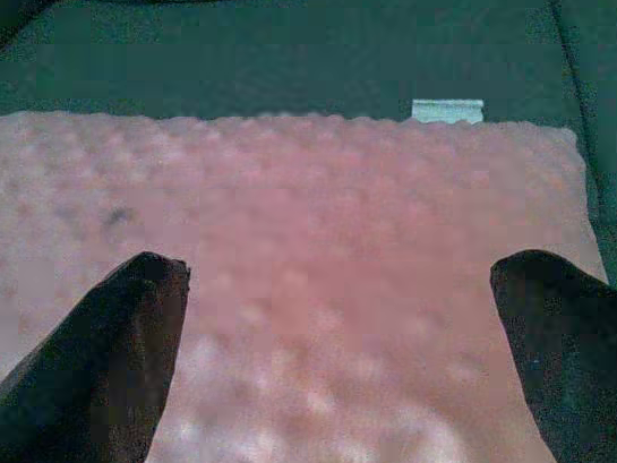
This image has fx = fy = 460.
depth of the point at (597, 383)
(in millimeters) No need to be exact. It's 66 mm away.
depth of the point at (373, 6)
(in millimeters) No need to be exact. It's 396 mm away.
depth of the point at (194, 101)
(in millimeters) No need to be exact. It's 353 mm away.
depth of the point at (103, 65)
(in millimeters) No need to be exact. It's 403 mm away.
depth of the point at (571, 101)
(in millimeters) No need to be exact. It's 316 mm away.
